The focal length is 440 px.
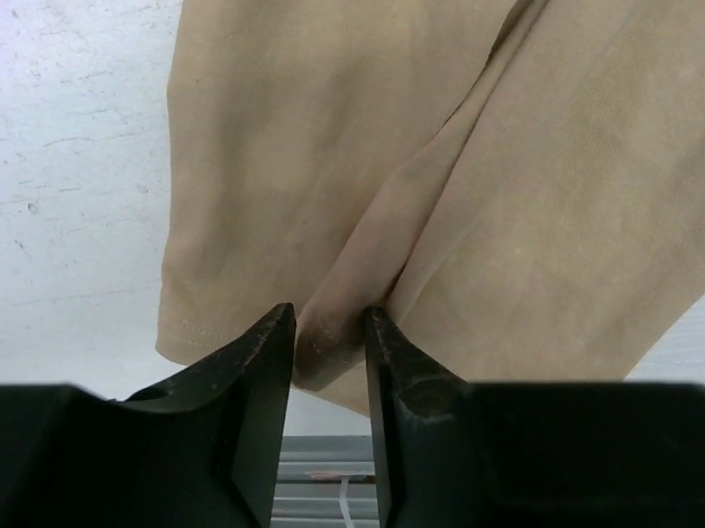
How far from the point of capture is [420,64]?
0.133m

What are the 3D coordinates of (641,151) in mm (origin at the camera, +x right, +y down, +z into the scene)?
(89, -35, 136)

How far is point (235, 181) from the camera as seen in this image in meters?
0.157

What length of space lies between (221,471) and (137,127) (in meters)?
0.138

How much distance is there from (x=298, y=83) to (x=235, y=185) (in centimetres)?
4.2

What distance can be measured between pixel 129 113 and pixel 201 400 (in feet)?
0.419

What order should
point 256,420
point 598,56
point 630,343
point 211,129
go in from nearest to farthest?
point 256,420 < point 598,56 < point 211,129 < point 630,343

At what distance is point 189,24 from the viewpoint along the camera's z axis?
5.22 inches

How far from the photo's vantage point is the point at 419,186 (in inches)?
5.54

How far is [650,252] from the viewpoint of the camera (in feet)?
0.495

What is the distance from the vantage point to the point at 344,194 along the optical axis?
15.4 cm

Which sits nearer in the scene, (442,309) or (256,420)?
(256,420)

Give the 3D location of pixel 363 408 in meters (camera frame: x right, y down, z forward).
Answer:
(0.005, 0.062, 0.189)

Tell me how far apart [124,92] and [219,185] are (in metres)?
0.046

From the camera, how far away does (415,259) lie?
14.7 centimetres

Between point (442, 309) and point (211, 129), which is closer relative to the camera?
point (211, 129)

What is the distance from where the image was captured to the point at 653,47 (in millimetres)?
124

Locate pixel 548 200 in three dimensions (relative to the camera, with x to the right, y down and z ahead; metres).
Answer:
(0.065, -0.021, 0.147)

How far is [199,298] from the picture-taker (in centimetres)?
18.5

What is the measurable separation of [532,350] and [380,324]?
8.4cm

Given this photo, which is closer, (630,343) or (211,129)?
(211,129)

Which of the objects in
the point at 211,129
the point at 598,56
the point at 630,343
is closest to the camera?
the point at 598,56
